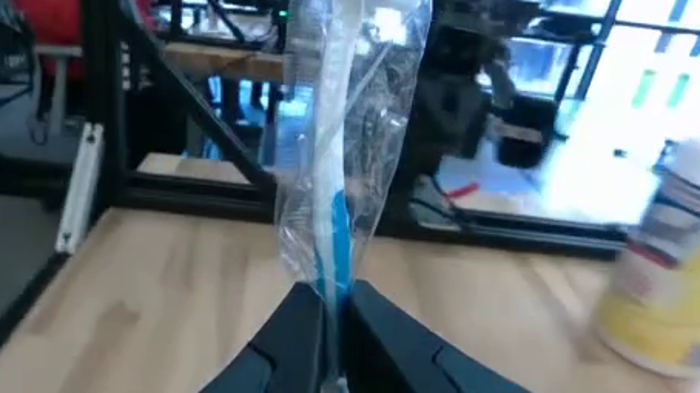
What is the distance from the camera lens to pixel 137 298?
0.45 meters

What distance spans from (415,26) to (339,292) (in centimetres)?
6.0

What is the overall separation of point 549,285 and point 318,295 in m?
0.57

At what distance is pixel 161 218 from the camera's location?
23.17 inches

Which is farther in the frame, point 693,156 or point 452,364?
point 693,156

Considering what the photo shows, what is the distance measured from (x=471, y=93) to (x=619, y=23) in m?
4.62

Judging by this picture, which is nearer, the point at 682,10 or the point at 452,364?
the point at 452,364

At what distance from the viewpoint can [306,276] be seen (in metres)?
0.10

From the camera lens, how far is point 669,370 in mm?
487

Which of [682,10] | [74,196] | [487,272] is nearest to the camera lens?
[74,196]

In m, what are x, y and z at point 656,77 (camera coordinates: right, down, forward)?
(2.483, -0.963, 4.444)

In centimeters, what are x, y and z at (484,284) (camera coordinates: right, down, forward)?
(15.0, 10.0, 58.4)

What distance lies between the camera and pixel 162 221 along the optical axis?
58.2 cm

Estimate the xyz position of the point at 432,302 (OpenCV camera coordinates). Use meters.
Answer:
(0.085, 0.112, 0.535)

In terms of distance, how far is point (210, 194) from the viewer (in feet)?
2.07

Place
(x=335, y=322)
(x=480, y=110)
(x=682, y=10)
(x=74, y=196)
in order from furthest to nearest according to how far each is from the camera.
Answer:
(x=682, y=10), (x=74, y=196), (x=480, y=110), (x=335, y=322)

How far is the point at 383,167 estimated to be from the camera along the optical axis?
0.11m

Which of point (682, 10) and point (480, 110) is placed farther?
point (682, 10)

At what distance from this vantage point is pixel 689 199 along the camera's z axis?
44.8 centimetres

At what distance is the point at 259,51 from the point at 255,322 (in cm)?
123.4

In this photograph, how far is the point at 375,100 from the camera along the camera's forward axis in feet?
0.36

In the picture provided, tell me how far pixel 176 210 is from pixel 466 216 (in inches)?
14.81

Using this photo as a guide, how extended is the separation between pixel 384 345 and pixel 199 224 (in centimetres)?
55.1
